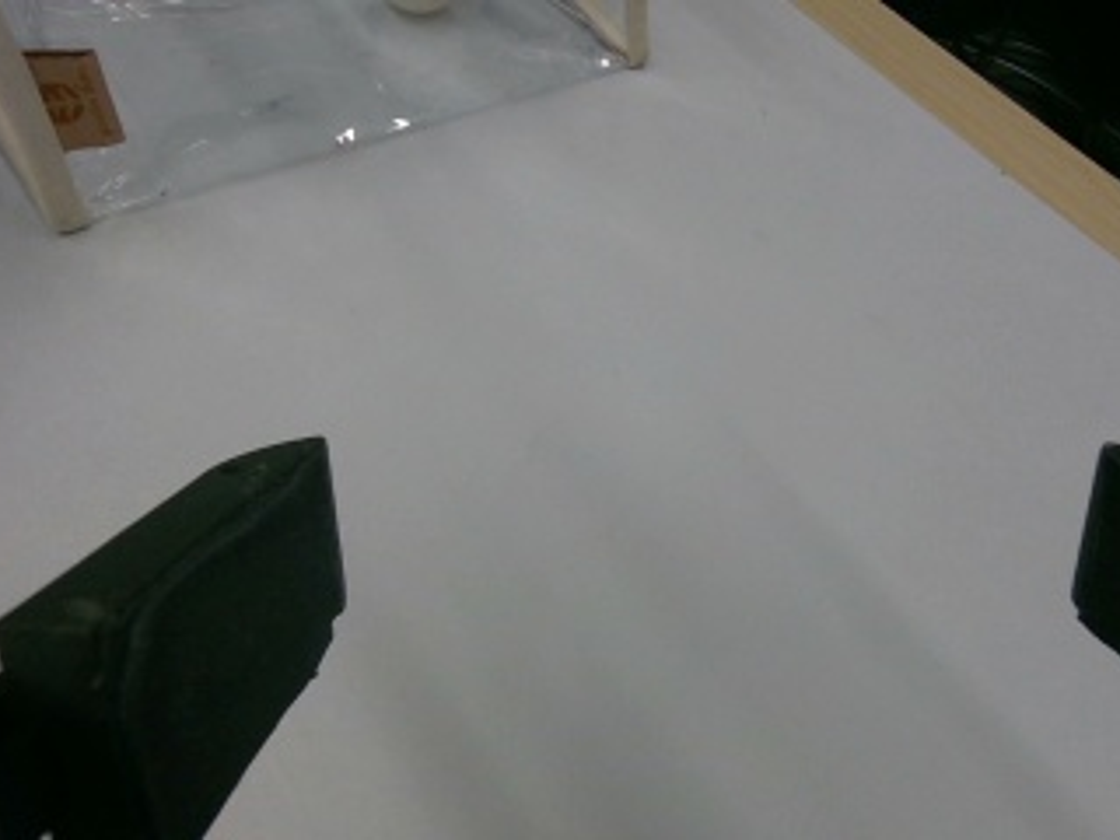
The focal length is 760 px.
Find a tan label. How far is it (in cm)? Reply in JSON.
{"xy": [71, 99], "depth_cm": 22.6}
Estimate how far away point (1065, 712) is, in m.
0.22
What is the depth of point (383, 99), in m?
0.32
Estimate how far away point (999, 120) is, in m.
0.42
